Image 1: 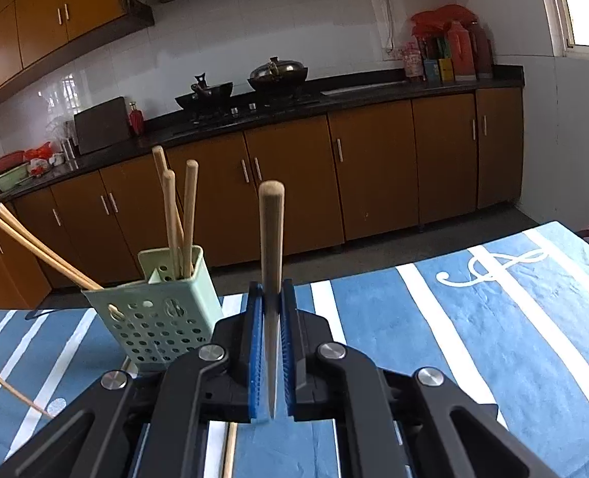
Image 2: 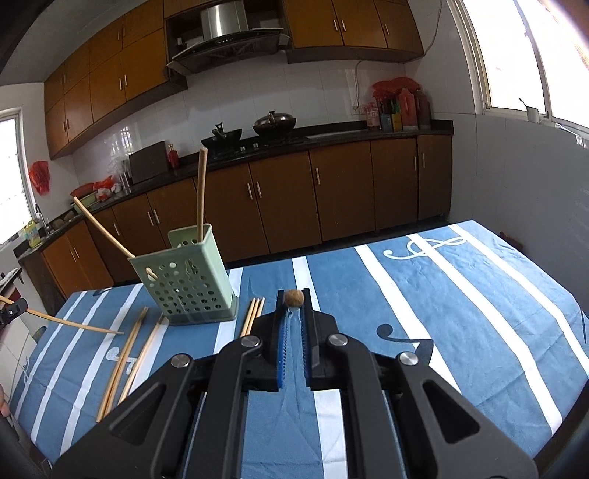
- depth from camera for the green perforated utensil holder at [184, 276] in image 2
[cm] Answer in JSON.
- {"estimate_cm": 27.9}
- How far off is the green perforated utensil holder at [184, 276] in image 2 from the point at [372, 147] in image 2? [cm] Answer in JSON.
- {"estimate_cm": 137.2}
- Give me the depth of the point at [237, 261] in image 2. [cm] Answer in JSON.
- {"estimate_cm": 161.5}
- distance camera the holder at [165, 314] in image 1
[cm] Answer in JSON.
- {"estimate_cm": 28.0}
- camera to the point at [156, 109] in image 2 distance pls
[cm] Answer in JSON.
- {"estimate_cm": 147.4}
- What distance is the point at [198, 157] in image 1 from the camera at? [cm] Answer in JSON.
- {"estimate_cm": 131.6}
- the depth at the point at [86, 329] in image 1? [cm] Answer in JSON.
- {"estimate_cm": 41.1}
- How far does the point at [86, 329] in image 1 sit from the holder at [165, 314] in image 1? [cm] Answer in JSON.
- {"estimate_cm": 25.6}
